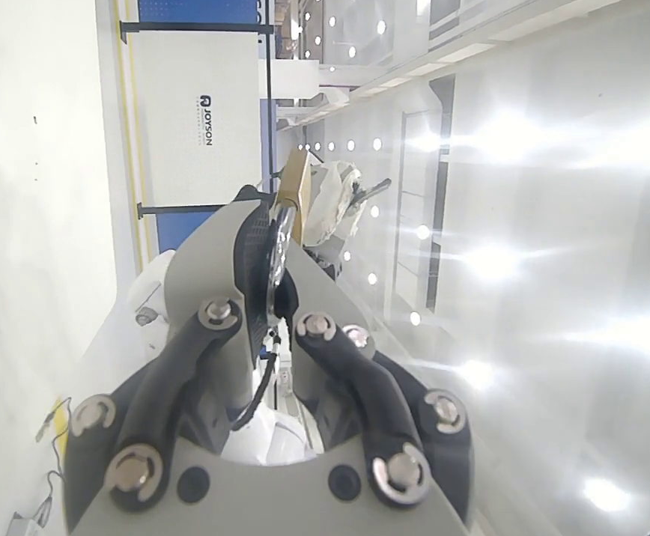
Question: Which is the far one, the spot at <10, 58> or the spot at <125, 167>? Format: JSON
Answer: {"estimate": "spot at <125, 167>"}

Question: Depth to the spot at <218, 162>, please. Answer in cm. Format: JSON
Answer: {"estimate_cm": 292}

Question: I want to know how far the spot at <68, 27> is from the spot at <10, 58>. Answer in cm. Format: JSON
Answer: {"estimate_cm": 15}

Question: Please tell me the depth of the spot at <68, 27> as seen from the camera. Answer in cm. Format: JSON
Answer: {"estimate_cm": 38}

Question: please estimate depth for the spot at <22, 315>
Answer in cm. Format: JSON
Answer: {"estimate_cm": 32}

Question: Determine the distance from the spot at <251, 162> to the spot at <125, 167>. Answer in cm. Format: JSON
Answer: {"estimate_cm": 106}

